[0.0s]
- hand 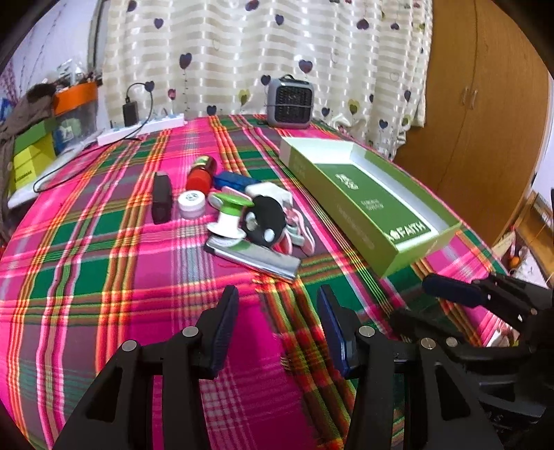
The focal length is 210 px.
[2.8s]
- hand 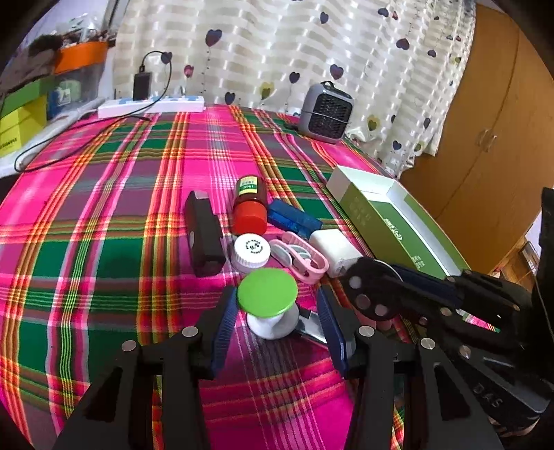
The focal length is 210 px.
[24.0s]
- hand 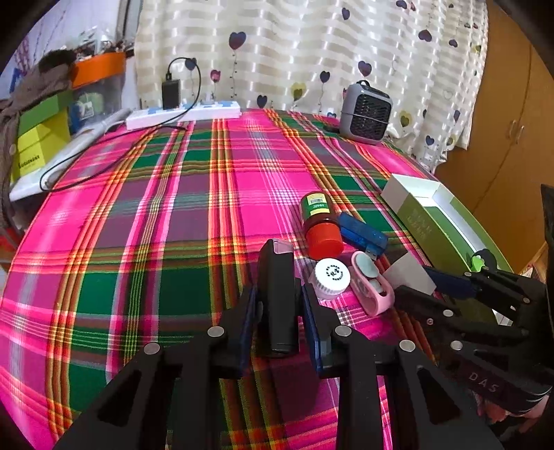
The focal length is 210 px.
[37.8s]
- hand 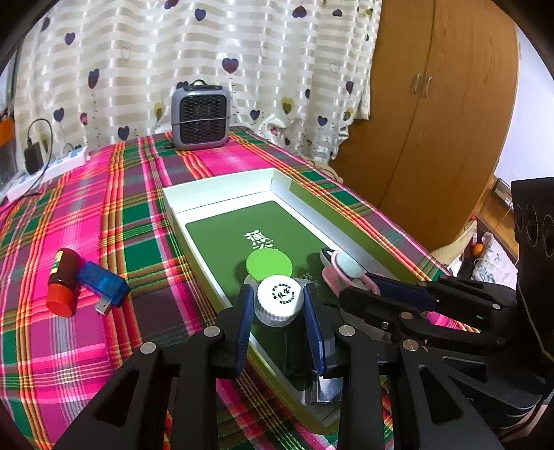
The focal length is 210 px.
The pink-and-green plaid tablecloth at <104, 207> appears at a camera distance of 0.212 m.
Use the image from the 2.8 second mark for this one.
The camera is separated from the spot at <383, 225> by 0.201 m.
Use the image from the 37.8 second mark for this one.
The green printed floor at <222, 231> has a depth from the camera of 0.212 m.
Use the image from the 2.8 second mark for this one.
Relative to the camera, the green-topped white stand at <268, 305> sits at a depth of 0.106 m.
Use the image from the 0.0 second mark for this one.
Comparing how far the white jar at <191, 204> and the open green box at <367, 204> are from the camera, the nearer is the white jar.
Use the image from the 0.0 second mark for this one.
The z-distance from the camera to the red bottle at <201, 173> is 0.212 m.
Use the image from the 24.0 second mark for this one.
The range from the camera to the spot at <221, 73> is 0.516 m.
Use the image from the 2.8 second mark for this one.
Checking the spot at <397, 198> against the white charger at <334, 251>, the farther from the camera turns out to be the spot at <397, 198>.
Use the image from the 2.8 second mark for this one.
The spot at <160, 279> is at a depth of 0.130 m.
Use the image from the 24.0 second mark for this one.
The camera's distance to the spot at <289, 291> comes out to 0.108 m.
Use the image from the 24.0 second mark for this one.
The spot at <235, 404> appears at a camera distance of 0.089 m.
